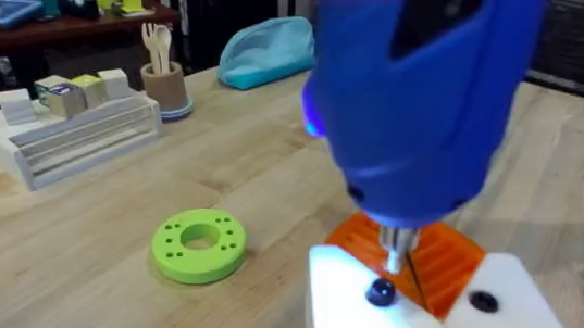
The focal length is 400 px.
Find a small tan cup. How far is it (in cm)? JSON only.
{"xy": [164, 86], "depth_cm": 57.0}
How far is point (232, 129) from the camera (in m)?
0.589
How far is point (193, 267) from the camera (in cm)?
35.0
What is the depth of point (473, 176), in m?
0.120
